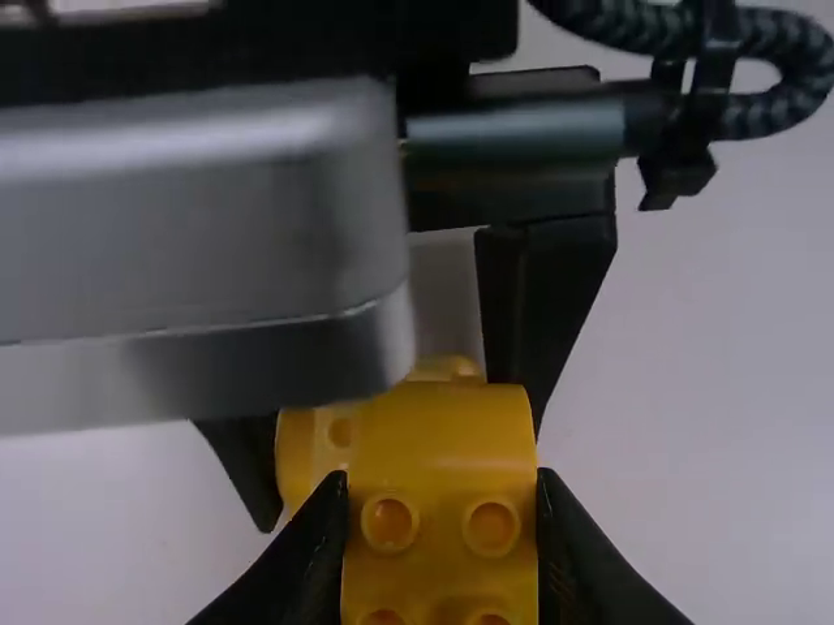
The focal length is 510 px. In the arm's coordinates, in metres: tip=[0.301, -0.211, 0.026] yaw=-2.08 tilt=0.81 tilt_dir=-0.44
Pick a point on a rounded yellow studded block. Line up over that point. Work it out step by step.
Rounded yellow studded block: pixel (443, 430)
Where the gripper would land: (430, 501)
Error right in the image ≈ 0.003 m
Error up in the image ≈ 0.012 m
Image right, in the arm's axes = (cos(yaw), sin(yaw)) = (cos(-2.08), sin(-2.08)) = (-0.487, -0.873)
Image up, in the arm's axes = (-sin(yaw), cos(yaw)) = (0.873, -0.487)
Move = error right × image right + error up × image up = 0.003 × (-0.487, -0.873) + 0.012 × (0.873, -0.487) = (0.009, -0.008) m
Goal = tip + move = (0.301, -0.211) + (0.009, -0.008) = (0.310, -0.219) m
Distance to move = √(0.009² + (-0.008)²) = 0.012 m
Lined up before moving (within 0.02 m)? 0.012 < 0.02, so yes
